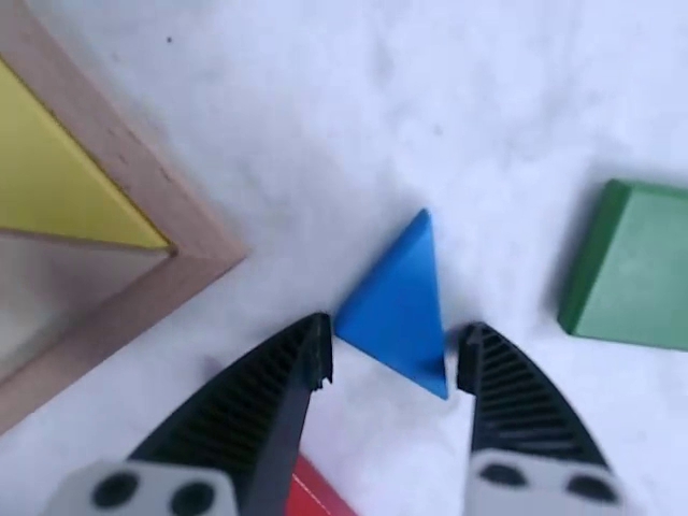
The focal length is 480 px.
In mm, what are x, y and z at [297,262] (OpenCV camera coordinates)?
(-14, 1, 112)

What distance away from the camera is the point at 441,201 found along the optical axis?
0.348 ft

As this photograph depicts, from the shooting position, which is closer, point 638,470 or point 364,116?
point 364,116

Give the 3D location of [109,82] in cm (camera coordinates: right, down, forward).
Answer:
(-4.9, -3.5, 9.6)

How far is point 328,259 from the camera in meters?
0.11

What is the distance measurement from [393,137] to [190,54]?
0.140ft

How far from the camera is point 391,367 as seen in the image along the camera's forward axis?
0.12m

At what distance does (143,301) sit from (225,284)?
1.8 centimetres

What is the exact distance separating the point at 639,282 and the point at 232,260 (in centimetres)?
9.0

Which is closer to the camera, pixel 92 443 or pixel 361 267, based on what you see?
pixel 361 267

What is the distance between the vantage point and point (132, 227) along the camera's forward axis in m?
0.10

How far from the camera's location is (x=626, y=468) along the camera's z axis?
0.14m

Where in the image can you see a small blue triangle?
[403, 302]

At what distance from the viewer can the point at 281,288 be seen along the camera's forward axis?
0.377 feet

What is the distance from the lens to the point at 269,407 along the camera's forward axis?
0.307ft

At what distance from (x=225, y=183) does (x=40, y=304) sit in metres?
0.05

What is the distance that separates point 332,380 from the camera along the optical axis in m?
0.12

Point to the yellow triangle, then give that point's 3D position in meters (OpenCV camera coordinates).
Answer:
[54,173], at (-0.061, -0.017, 0.098)

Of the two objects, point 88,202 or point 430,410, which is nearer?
point 88,202
